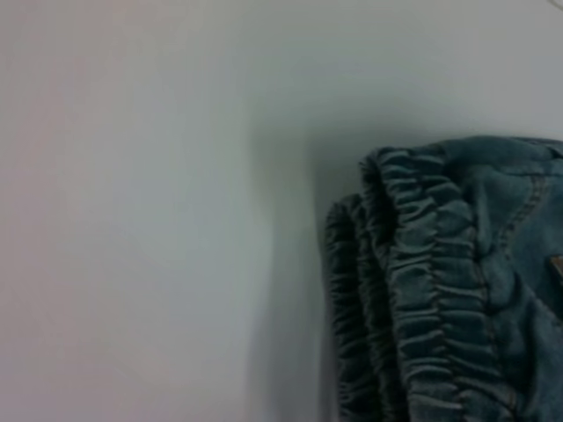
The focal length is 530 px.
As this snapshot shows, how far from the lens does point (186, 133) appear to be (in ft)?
0.693

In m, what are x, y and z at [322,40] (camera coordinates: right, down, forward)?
(0.023, -0.085, 0.264)

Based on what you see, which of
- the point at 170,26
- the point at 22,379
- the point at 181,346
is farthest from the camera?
the point at 170,26

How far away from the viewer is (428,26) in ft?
1.018

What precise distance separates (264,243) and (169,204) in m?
0.042

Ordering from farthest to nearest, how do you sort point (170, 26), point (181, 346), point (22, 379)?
point (170, 26)
point (181, 346)
point (22, 379)

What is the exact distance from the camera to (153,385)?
0.592ft

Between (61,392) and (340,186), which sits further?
(340,186)

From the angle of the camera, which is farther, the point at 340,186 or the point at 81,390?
the point at 340,186

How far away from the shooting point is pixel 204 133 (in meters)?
0.216

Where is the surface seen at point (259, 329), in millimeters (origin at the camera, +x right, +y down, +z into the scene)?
(-6, 44, 206)

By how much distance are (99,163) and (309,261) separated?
9.2 centimetres

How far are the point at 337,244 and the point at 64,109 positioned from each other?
0.118m

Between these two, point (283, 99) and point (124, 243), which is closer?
point (124, 243)

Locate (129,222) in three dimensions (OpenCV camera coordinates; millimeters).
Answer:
(-52, 3, 190)

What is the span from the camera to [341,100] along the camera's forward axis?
26.0 centimetres

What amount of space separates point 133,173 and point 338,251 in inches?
3.52

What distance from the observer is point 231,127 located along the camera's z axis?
0.223 m

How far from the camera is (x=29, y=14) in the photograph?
0.191 metres

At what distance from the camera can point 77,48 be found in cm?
19.7

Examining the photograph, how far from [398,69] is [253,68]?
9.1 cm

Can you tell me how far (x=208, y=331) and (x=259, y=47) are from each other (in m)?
0.129

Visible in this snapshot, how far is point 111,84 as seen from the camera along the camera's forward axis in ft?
0.657
